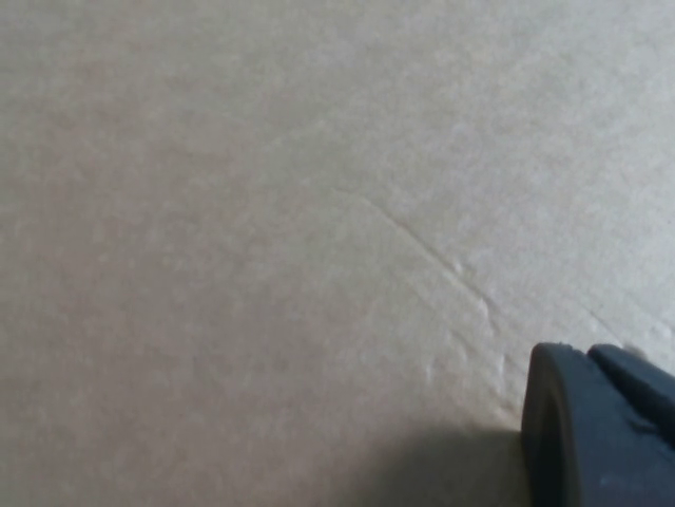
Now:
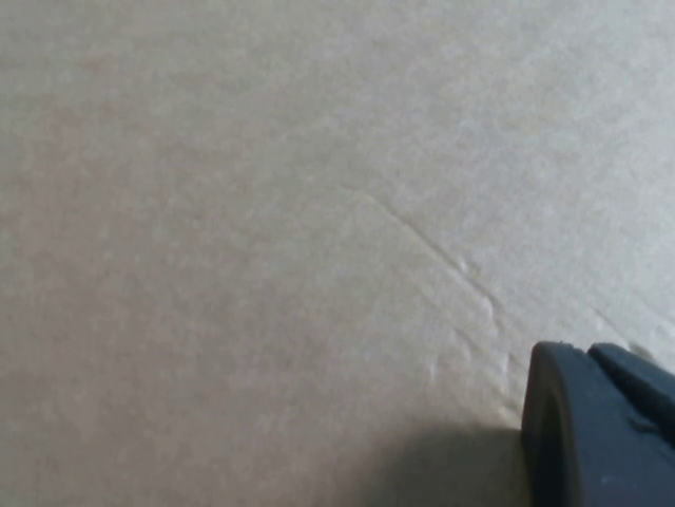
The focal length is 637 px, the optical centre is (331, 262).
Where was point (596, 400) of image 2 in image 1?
on the gripper
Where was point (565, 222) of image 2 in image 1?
[559, 225]
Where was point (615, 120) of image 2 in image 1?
[605, 126]
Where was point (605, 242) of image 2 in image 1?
[598, 244]
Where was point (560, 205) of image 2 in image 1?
[553, 208]
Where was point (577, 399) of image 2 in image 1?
on the gripper
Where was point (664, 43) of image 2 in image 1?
[653, 51]
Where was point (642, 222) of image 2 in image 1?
[634, 225]
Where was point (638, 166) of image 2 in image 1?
[629, 170]
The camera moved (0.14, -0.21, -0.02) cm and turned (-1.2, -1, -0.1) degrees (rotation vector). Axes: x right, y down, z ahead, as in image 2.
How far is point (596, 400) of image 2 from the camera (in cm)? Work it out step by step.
Match in image 1: it moves with the camera, so can't triangulate
Depth by eye ≈ 7.4 cm
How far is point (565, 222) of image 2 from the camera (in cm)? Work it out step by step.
Match in image 1: (559, 225)
Lens distortion: small
With the camera's turn undone = (559, 225) rotated by (1.2, 1, 0.1) degrees = (572, 212)
Parallax in y = 212 - 222 = -10 px
Pixels from centre = 212 - 262 = -50 px
Depth = (focal length × move down - pixels from centre × move ahead) / parallax = (637 × (-0.21) - (-50) × (-0.02)) / (-10) = (-133.77 - 1) / (-10) = -134.77 / (-10) = 13.5 cm
